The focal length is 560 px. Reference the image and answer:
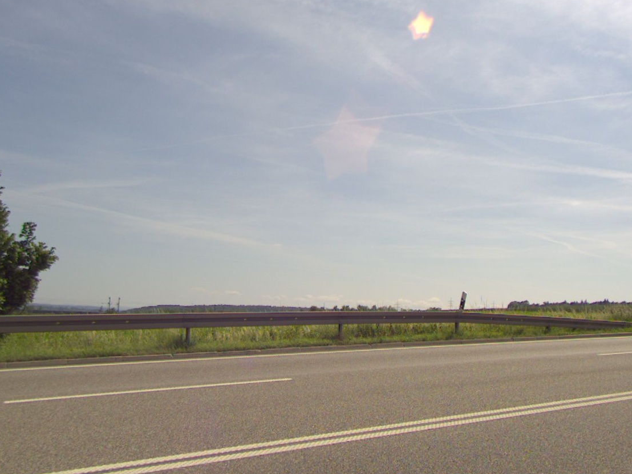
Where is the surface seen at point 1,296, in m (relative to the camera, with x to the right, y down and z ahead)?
(-7.01, 1.27, 12.19)

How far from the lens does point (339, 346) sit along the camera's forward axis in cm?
1300

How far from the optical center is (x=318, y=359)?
416 inches

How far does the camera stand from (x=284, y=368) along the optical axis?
932cm

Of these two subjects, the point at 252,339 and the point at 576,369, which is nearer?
the point at 576,369

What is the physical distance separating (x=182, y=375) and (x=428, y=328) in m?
11.0

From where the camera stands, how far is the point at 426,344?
13.8 m

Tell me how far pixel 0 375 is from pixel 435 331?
435 inches

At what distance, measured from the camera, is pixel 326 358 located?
424 inches

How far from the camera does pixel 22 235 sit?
43.1 feet

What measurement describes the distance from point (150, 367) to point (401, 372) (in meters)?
4.32

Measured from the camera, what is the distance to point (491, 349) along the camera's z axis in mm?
12771

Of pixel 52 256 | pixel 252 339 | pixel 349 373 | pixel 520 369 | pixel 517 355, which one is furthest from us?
pixel 52 256

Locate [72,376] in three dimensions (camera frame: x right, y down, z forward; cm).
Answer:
(-372, 204, 833)

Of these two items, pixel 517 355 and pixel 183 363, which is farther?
pixel 517 355

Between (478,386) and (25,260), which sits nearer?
(478,386)

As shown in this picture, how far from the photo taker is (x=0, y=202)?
1236 centimetres

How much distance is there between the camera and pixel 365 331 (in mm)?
16900

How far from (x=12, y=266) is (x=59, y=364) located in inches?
159

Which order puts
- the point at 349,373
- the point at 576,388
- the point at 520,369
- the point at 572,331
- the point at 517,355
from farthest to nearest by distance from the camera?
the point at 572,331 > the point at 517,355 > the point at 520,369 > the point at 349,373 > the point at 576,388

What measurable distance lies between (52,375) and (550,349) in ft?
34.4

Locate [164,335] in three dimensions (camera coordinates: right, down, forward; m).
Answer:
(-3.27, 2.05, 11.92)

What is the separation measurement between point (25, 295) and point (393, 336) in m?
9.03
